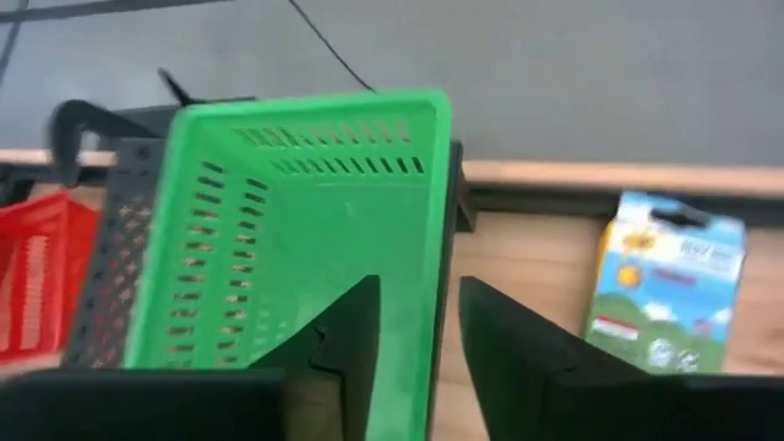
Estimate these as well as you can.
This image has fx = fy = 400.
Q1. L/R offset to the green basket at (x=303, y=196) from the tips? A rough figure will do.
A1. Left 53 millimeters

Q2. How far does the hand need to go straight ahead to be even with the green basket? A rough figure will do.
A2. 93 millimeters

